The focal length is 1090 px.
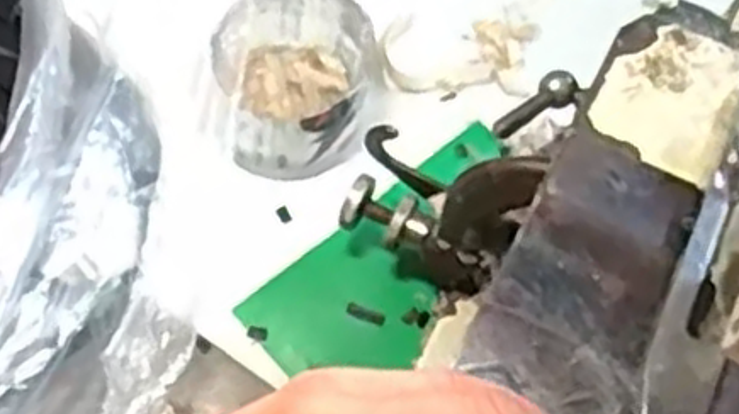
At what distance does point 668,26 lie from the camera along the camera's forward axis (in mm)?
366

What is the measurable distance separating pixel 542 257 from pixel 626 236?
0.081ft

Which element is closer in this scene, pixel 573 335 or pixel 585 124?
pixel 573 335

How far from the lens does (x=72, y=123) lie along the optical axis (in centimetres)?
42.3

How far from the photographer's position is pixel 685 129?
13.64 inches

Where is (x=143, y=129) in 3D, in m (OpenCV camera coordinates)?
(-0.094, -0.032, 0.445)

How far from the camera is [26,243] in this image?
39.1 centimetres

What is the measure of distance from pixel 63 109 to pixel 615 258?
0.221m

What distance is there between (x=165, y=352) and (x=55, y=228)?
6.7 centimetres

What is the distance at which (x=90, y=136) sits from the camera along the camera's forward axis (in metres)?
0.428

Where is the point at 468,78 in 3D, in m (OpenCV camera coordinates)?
(0.045, -0.059, 0.517)

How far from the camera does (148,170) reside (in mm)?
438

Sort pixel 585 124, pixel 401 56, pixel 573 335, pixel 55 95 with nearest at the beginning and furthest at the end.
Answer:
pixel 573 335 → pixel 585 124 → pixel 55 95 → pixel 401 56

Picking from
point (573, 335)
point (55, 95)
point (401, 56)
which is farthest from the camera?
point (401, 56)

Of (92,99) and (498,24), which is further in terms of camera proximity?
(498,24)

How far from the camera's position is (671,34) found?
14.39 inches

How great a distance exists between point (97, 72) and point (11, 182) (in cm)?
7.0

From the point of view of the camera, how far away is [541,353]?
305mm

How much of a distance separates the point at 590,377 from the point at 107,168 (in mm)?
216

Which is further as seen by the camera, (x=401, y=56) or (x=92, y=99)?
(x=401, y=56)

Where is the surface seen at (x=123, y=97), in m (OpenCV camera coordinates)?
(-0.102, -0.046, 0.444)

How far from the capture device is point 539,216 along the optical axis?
32.9 cm

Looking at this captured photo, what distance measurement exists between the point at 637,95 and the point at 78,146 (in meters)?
0.210
